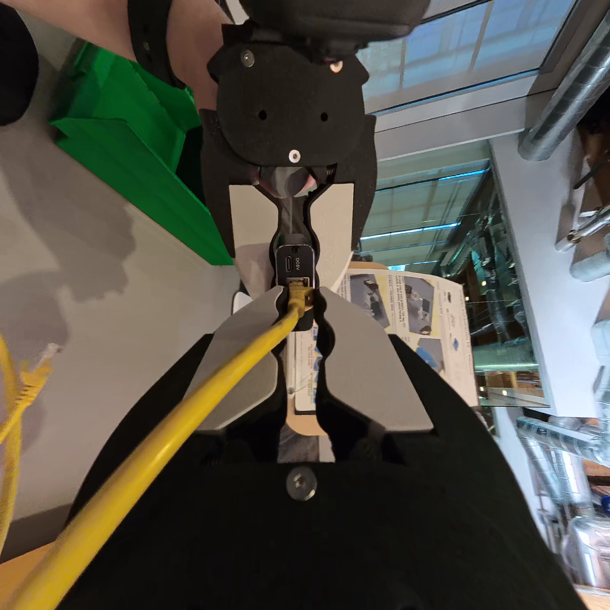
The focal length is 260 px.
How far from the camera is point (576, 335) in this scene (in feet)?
7.435

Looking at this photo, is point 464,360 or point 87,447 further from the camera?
point 464,360

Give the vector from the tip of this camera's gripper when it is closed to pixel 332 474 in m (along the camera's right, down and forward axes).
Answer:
(0.007, 0.041, -0.094)

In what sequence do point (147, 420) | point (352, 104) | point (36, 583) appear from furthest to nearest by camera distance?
point (352, 104), point (147, 420), point (36, 583)

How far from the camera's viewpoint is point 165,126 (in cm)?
39.6

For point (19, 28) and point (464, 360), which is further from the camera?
point (464, 360)

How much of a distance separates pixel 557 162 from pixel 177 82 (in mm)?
3893

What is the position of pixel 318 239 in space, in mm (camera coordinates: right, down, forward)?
(8, -40, 157)

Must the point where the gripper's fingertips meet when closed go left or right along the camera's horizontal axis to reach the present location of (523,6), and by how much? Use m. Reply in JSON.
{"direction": "right", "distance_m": 1.840}

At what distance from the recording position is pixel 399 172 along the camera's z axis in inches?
131.60

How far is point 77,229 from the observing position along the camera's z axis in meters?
0.273

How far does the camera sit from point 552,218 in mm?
2541

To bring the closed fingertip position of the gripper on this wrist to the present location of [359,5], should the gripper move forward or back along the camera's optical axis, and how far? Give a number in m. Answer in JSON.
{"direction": "back", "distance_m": 0.092}

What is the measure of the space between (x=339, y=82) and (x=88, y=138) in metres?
0.257

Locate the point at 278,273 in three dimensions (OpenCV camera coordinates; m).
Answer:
(-0.015, -0.018, 0.145)

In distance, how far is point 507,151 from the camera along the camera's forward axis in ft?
9.236

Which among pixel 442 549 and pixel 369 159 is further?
pixel 369 159

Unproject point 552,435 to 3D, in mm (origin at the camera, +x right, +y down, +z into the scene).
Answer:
(2318, 1219, 2392)

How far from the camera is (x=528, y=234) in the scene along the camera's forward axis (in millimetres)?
2568

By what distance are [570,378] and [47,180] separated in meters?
3.292

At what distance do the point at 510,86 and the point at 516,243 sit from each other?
167.3 centimetres

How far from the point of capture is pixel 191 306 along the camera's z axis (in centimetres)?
43.0

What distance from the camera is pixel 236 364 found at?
74 mm

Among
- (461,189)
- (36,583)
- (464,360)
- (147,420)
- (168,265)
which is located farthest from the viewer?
(461,189)

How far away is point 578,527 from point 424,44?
4464 millimetres

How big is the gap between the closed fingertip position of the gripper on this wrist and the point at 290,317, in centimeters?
4.2
